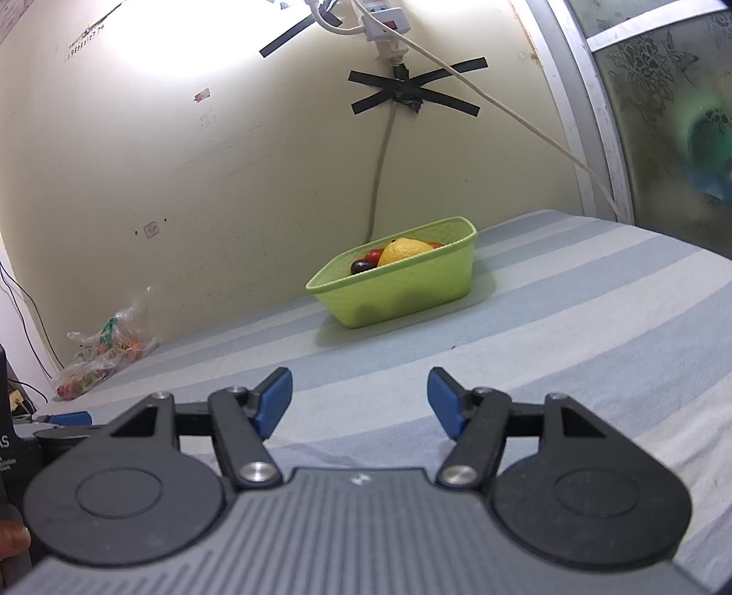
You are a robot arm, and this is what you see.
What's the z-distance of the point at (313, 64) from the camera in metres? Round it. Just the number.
0.43

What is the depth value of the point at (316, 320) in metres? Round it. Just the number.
0.39

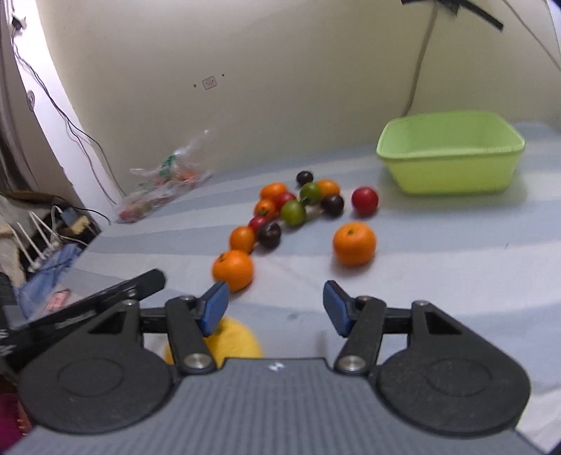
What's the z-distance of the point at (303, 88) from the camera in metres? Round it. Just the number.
0.43

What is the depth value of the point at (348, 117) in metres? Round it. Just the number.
0.43

